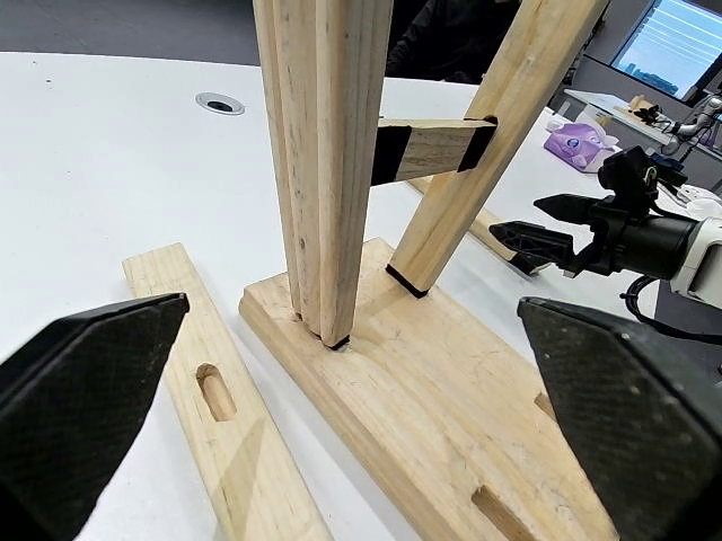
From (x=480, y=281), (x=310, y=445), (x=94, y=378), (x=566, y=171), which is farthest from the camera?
(x=566, y=171)

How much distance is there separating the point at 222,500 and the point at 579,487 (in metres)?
0.184

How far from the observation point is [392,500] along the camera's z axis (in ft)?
0.570

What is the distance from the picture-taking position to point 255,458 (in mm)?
151

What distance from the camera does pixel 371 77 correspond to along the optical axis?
0.291 ft

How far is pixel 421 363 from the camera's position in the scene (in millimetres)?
212

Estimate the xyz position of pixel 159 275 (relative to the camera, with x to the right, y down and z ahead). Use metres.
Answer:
(-0.119, -0.008, 0.202)

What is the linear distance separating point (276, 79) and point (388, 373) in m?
0.153

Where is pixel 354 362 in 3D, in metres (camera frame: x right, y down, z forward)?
(-0.004, 0.043, 0.197)

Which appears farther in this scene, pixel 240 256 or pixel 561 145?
pixel 561 145

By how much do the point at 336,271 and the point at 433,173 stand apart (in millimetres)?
75

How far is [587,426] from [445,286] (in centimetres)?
26.1

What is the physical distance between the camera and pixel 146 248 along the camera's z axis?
239 millimetres

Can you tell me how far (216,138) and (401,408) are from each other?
0.342m

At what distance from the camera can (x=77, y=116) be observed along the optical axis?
0.315 m

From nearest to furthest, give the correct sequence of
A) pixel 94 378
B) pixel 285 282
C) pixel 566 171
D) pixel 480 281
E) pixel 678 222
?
1. pixel 94 378
2. pixel 285 282
3. pixel 678 222
4. pixel 480 281
5. pixel 566 171

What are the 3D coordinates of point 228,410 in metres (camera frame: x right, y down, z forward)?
(-0.065, 0.060, 0.168)

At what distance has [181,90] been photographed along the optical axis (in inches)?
16.32

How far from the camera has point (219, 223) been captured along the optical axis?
28.0cm

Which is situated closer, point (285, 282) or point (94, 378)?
point (94, 378)

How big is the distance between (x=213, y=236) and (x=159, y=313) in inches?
7.98

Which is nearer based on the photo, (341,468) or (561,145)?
(341,468)

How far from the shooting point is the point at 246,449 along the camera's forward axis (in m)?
0.152
